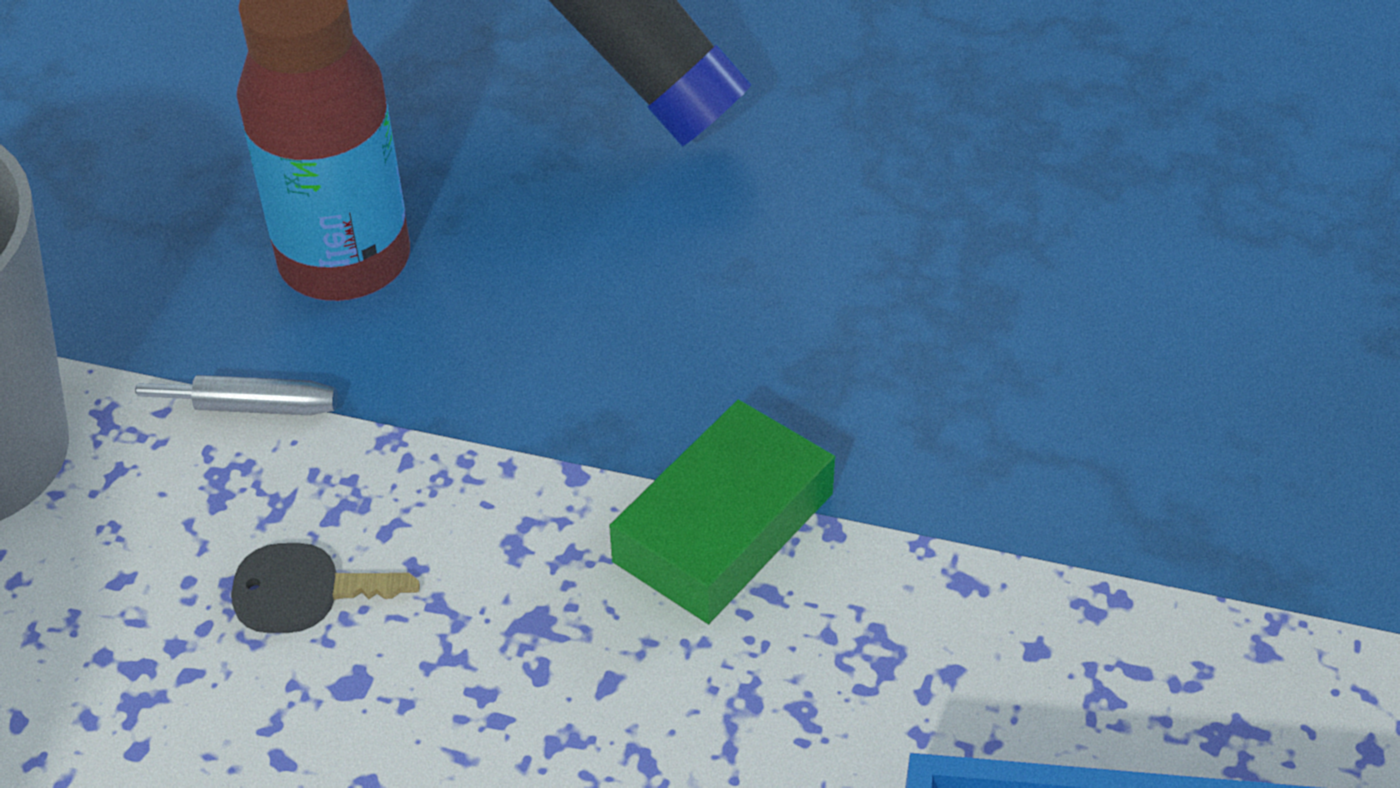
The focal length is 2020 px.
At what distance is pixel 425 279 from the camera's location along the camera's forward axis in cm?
62.9

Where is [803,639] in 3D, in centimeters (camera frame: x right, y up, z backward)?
(2.8, -6.6, -53.8)

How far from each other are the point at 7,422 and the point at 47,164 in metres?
0.15

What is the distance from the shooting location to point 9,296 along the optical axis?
51.3 cm

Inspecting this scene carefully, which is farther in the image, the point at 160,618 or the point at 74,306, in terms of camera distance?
the point at 74,306

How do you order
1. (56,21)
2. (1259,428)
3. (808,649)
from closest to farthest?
(808,649), (1259,428), (56,21)

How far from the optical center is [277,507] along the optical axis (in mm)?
569

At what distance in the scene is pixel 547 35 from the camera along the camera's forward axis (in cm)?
70.7

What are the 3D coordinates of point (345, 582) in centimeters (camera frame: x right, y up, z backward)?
(-9.6, -5.1, -54.8)

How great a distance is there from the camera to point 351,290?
62.1 centimetres

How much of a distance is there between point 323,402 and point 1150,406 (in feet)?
0.79

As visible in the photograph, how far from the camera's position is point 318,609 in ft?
1.78

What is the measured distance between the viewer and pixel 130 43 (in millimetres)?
706

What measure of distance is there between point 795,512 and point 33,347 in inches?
8.22

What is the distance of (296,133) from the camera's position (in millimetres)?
572

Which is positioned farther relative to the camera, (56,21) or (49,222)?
(56,21)

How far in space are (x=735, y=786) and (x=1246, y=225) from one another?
0.854 feet
